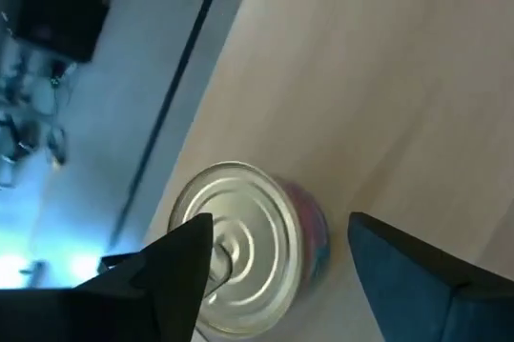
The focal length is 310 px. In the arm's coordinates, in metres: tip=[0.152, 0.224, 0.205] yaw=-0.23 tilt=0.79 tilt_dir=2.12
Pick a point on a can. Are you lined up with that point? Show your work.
Can: at (270, 224)
Going straight down, the gripper lands at: (352, 228)
Offset right in the picture ≈ -0.023 m
Offset up in the picture ≈ 0.002 m
Picture right, in the arm's axes = (cos(yaw), sin(yaw)) = (cos(-0.23), sin(-0.23)) = (0.974, -0.228)
Picture up, in the arm's axes = (-sin(yaw), cos(yaw)) = (0.228, 0.974)
Move = offset right × picture right + offset up × picture up = -0.023 × (0.974, -0.228) + 0.002 × (0.228, 0.974) = (-0.022, 0.007) m
New position = tip + move = (0.152, 0.224) + (-0.022, 0.007) = (0.130, 0.231) m
Distance to move = √((-0.022)² + 0.007²) = 0.023 m
Lined up (within 0.02 m)? 0.023 ≥ 0.02, so no
